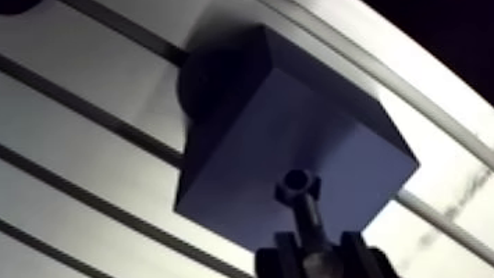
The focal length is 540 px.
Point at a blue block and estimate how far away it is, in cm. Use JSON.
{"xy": [284, 118], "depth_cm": 19.8}
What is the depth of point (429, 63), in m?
0.255
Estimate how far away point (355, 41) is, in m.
0.250
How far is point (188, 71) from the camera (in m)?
0.250
